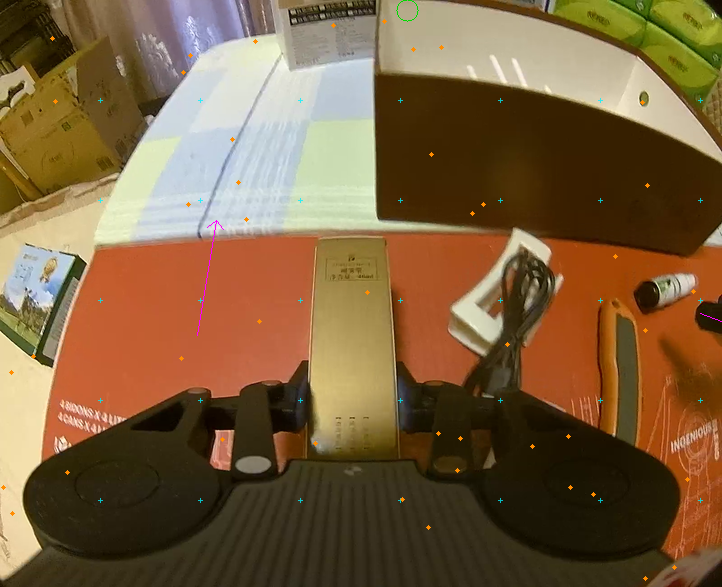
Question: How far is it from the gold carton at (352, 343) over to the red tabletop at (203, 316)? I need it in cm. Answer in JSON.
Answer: {"answer_cm": 14}

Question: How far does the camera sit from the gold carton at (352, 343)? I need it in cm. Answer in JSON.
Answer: {"answer_cm": 13}

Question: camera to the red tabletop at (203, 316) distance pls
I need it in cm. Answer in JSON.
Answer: {"answer_cm": 22}

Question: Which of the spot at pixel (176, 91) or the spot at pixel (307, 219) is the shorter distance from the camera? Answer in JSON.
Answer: {"answer": "spot at pixel (307, 219)"}

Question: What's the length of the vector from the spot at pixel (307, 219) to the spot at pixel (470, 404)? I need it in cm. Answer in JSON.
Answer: {"answer_cm": 19}

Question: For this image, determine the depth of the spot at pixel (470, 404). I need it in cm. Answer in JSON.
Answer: {"answer_cm": 9}

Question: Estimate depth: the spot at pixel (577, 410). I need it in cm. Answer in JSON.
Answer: {"answer_cm": 17}

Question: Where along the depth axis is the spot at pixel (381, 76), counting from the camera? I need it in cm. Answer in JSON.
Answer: {"answer_cm": 14}

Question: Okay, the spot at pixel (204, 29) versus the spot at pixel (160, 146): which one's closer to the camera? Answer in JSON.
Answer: {"answer": "spot at pixel (160, 146)"}

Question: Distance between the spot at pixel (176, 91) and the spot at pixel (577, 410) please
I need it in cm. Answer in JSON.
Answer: {"answer_cm": 58}

